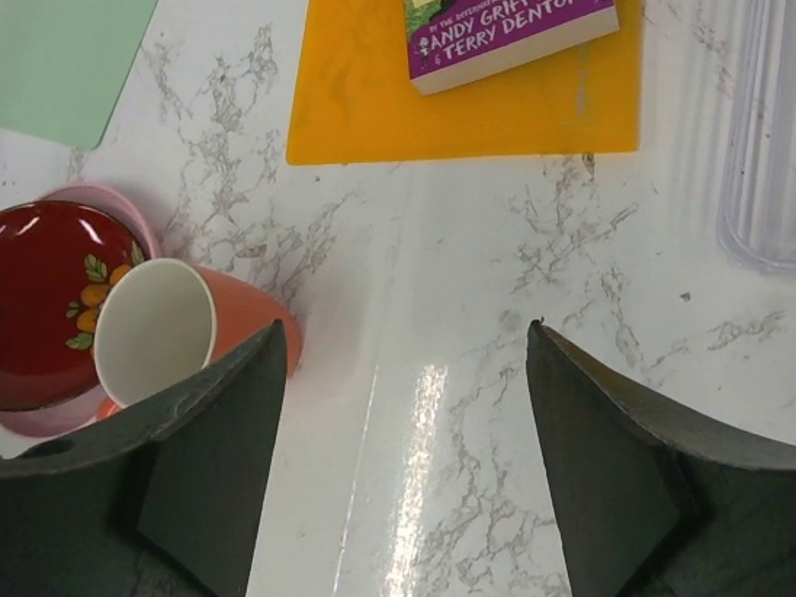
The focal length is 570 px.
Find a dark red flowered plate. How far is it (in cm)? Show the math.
Position in the image: (35, 269)
Edge pixels: (47, 201), (47, 405)
Span in pixels = 405 − 201 = 204 px
True span ≈ 15.6 cm
Depth = focal length × true span ÷ span in pixels = 570 × 15.6 ÷ 204 = 43.6 cm
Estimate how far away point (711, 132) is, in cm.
31.9
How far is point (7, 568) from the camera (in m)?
0.05
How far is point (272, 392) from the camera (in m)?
0.13
